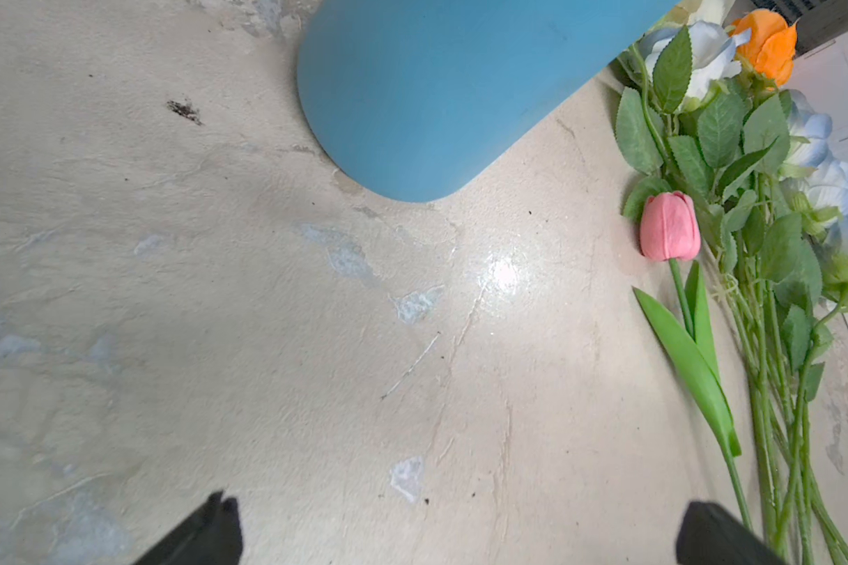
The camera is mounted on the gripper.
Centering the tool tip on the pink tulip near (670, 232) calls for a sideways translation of 13 centimeters to the right.
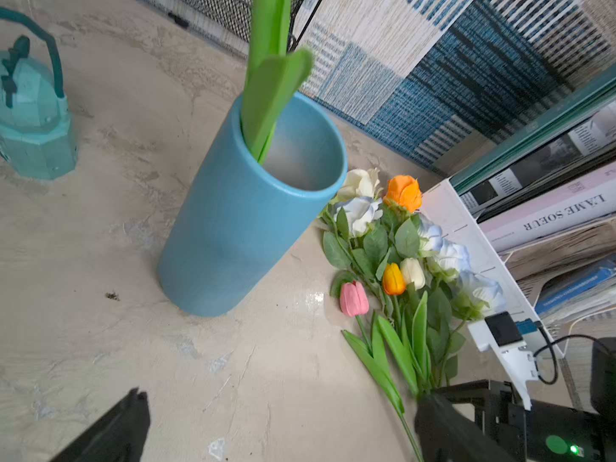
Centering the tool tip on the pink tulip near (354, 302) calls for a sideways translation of 9 centimeters to the right.
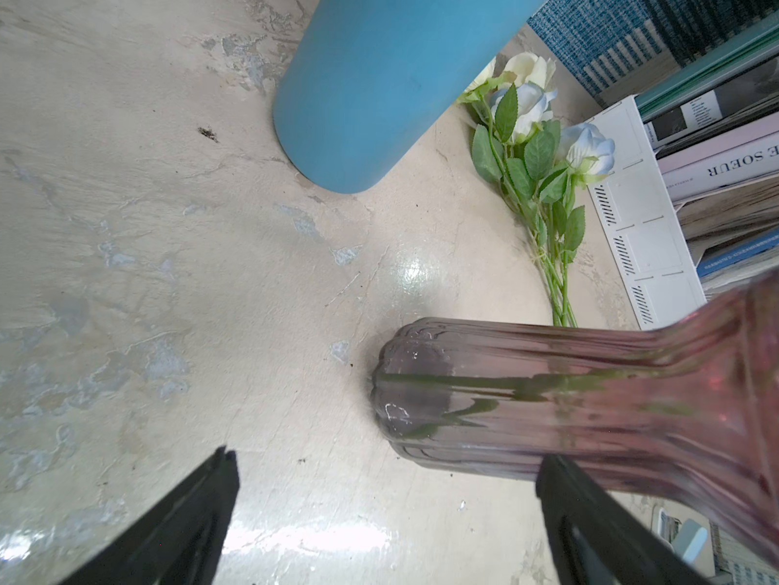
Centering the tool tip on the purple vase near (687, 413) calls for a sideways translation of 9 centimeters to the right.
